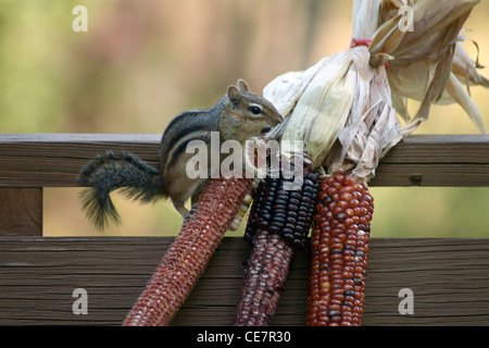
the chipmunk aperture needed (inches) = 2.2
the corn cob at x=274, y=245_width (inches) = 1.8
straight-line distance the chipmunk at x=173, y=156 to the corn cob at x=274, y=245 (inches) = 4.2
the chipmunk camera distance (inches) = 27.2
